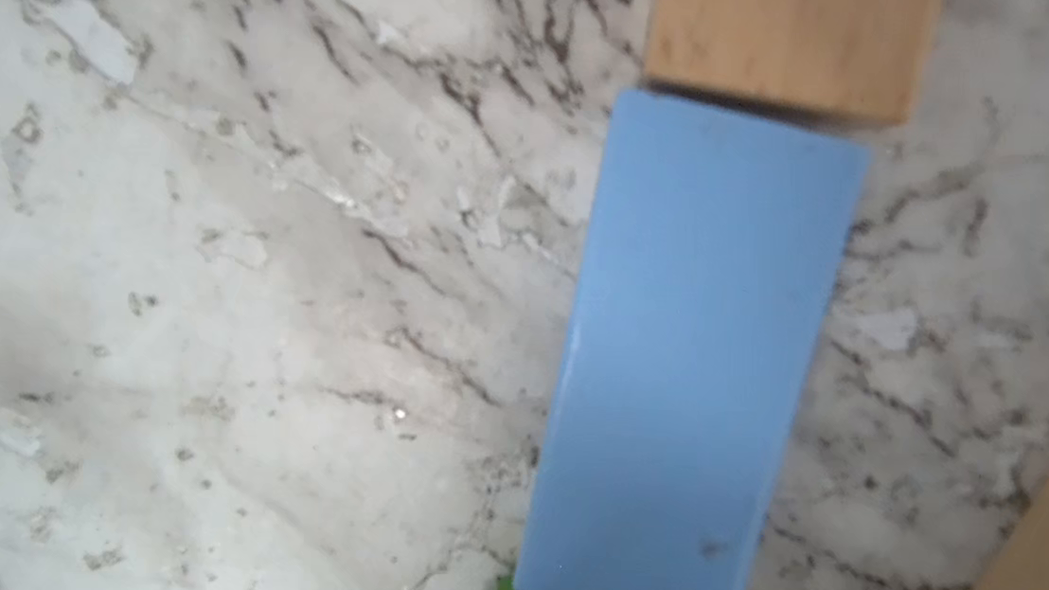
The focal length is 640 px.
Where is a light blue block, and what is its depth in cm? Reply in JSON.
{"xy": [723, 195], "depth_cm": 7.1}
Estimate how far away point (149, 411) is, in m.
0.10
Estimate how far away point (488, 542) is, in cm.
9.8
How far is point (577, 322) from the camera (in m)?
0.07
